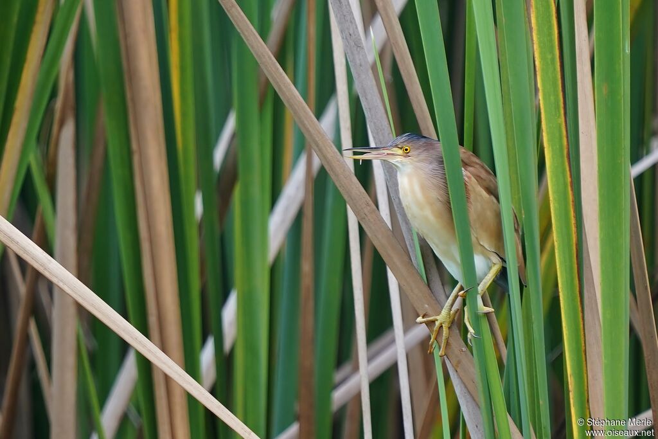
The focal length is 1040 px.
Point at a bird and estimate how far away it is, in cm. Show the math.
Position in the image: (440, 222)
Edges: (410, 133), (491, 310)
Apparent size = √((491 - 410)² + (310 - 133)²) = 195 px
Actual size ≈ 17.8 cm
Distance = focal length · actual size / apparent size = 1040 · 17.8 / 195 = 94.9 cm
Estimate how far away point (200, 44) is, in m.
1.058
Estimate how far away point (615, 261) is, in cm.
73.2
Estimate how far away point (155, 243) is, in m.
0.990
